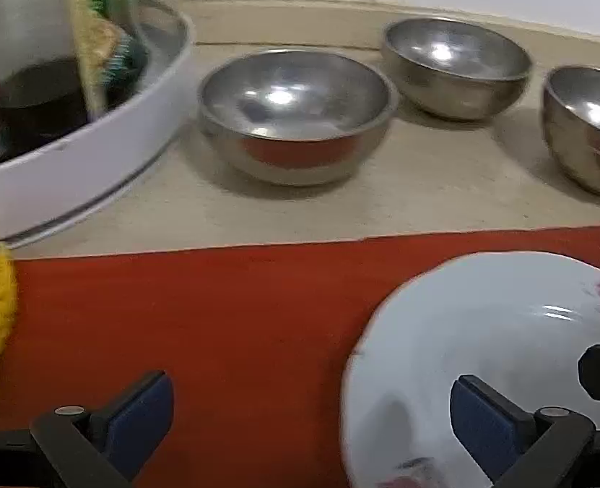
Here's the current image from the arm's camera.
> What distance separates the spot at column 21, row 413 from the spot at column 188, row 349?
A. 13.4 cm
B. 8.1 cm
B. 8.1 cm
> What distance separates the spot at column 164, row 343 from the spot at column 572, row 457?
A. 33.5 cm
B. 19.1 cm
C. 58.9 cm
B. 19.1 cm
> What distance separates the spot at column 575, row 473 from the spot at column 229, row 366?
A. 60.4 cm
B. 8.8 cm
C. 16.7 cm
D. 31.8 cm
C. 16.7 cm
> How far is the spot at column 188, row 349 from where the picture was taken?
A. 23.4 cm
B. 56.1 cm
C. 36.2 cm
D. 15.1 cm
A. 23.4 cm
